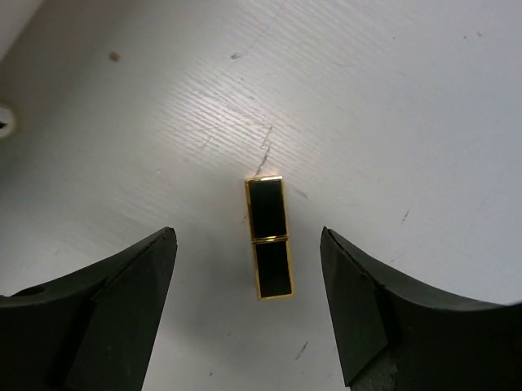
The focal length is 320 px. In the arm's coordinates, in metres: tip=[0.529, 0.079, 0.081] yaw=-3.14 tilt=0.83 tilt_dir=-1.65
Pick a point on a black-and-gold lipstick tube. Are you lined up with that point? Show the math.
Black-and-gold lipstick tube: pixel (269, 238)
Where the gripper would land, going straight down: (242, 220)
Offset right in the image ≈ 0.016 m
Offset up in the image ≈ -0.008 m
Image right, in the arm's axes = (cos(yaw), sin(yaw)) = (cos(-3.14), sin(-3.14)) = (-1.000, -0.002)
Image up, in the arm's axes = (-sin(yaw), cos(yaw)) = (0.002, -1.000)
Move = offset right * image right + offset up * image up = 0.016 * (-1.000, -0.002) + (-0.008) * (0.002, -1.000) = (-0.016, 0.008) m
Goal = tip + move = (0.529, 0.079) + (-0.016, 0.008) = (0.513, 0.087) m
Distance to move = sqrt((-0.016)^2 + 0.008^2) = 0.018 m
Lined up (within 0.02 m)? 0.018 < 0.02, so yes
